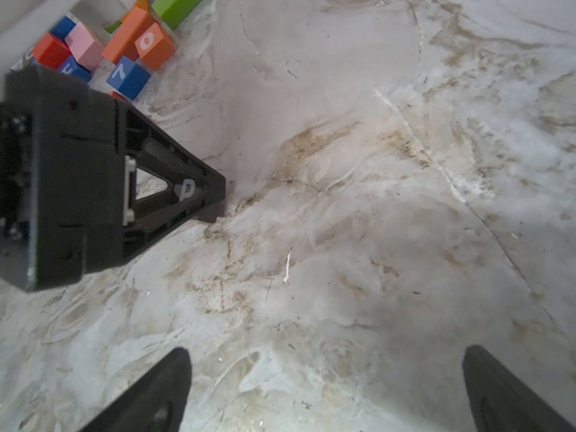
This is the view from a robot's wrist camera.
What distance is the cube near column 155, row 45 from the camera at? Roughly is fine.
~10 in
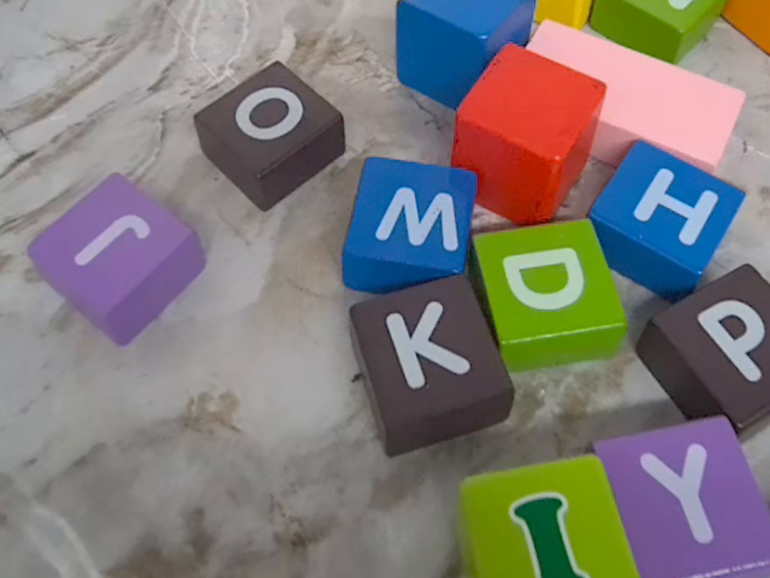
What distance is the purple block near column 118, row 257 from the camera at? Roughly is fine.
~8 in
